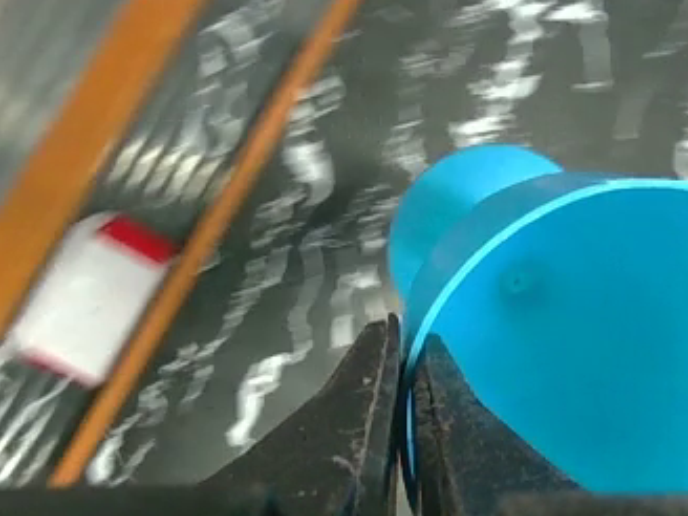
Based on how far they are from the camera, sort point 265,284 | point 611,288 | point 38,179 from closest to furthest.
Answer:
1. point 611,288
2. point 38,179
3. point 265,284

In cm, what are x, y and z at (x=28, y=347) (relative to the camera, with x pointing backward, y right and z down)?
(-41.4, -15.3, 4.3)

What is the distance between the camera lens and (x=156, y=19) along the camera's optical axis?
0.289m

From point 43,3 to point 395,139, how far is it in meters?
0.206

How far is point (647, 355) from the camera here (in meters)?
0.180

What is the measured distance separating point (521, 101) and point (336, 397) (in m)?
0.380

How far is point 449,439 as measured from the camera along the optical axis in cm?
9.1

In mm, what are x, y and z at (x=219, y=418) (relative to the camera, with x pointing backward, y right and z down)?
(-445, -65, 85)

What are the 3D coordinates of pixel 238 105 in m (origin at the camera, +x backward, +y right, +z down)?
(-0.439, -0.055, -0.080)

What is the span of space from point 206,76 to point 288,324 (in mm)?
137

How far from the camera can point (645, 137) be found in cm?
46.5

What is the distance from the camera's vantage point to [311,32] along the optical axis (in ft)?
1.446

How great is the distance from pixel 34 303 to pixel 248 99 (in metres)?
0.148

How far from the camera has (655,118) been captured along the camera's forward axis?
466mm

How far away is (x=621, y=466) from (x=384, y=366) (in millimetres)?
84

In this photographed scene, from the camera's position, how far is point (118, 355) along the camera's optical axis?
418 millimetres

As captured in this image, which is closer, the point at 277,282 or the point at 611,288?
the point at 611,288

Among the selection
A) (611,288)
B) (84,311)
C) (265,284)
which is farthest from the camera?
(265,284)

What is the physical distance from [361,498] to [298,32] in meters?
0.393

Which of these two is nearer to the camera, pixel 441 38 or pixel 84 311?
pixel 84 311

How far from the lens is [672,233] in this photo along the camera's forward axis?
0.162 metres

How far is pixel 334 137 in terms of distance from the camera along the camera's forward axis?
44.7cm

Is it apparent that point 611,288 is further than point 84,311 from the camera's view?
No
